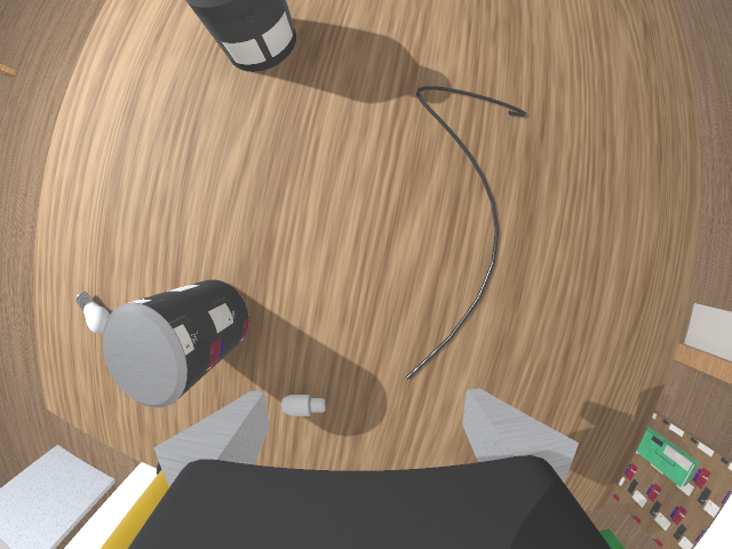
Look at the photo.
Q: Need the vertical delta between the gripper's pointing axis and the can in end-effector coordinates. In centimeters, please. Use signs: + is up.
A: +1.0
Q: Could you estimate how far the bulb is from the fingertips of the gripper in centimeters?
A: 30.4
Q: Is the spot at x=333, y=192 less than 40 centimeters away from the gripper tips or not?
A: yes
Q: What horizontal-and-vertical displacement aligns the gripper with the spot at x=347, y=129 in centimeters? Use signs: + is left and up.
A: [+1.5, +15.2]
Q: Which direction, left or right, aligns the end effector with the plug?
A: left
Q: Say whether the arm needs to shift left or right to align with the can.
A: left
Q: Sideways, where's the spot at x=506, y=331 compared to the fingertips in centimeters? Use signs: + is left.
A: -13.1
